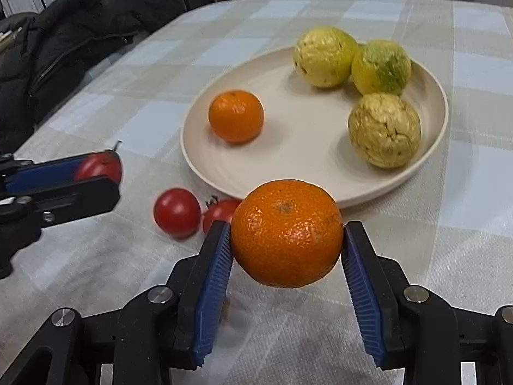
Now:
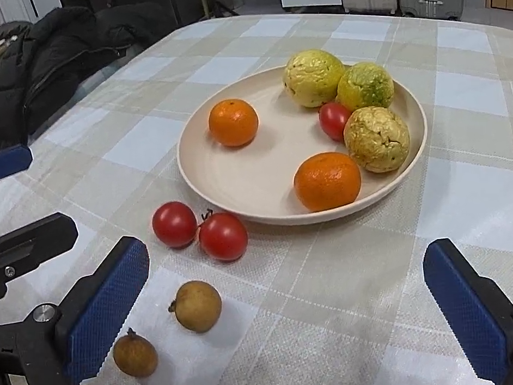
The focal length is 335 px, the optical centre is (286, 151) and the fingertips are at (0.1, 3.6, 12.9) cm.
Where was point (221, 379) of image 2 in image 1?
[225, 382]
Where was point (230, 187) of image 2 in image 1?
[236, 173]
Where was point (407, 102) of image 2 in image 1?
[425, 81]
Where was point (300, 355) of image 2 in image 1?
[311, 357]
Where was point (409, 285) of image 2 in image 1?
[431, 278]
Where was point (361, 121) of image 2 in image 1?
[366, 109]
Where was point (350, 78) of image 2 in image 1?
[365, 56]
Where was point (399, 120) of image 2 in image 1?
[410, 110]
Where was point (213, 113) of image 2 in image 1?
[214, 105]
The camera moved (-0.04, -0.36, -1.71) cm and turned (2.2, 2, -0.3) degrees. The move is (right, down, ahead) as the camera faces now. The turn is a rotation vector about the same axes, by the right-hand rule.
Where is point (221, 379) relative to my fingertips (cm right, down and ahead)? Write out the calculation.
Match in image 1: (225, 382)
Lens distortion: too large to triangulate
Depth by eye ≈ 14.2 cm
Right of the camera ≈ -3.4 cm
Down from the camera ≈ 11.9 cm
Offset = (right, down, depth) − fingertips = (-3.4, 11.9, 14.2) − (0.1, 3.6, 12.9) = (-3.5, 8.3, 1.3) cm
Between the fingers? no
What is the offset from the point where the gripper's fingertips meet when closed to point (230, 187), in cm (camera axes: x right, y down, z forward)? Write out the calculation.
Match in image 1: (236, 173)
Lens distortion: small
Corrected for the turn = (236, 173) rotated by (-2.2, -2, 0.3) degrees = (224, 186)
Parallax in x = 224 − 230 = -6 px, too small to triangulate
Depth by eye ≈ 24.9 cm
Right of the camera = (x − centre x) × depth ÷ focal length = (230 − 286) × 24.9 ÷ 335 = -4.2 cm
Down from the camera = (y − centre y) × depth ÷ focal length = (187 − 151) × 24.9 ÷ 335 = 2.7 cm
Offset = (right, down, depth) − fingertips = (-4.2, 2.7, 24.9) − (0.1, 3.6, 12.9) = (-4.3, -0.9, 12.0) cm
Between the fingers? no
